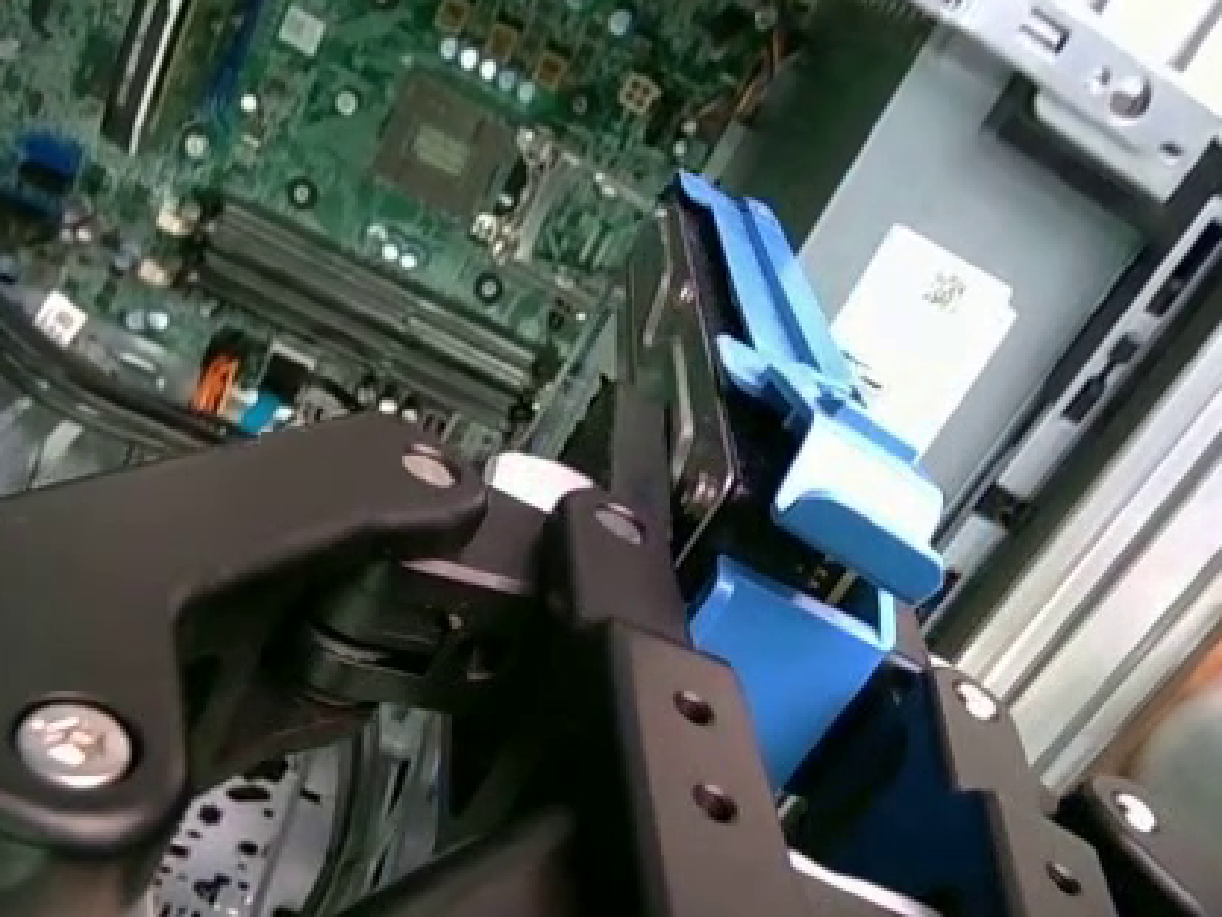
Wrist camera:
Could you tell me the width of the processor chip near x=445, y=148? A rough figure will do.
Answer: 0.04 m
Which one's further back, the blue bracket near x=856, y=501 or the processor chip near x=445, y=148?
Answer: The processor chip
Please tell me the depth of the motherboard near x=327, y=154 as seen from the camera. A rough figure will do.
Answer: 0.41 m
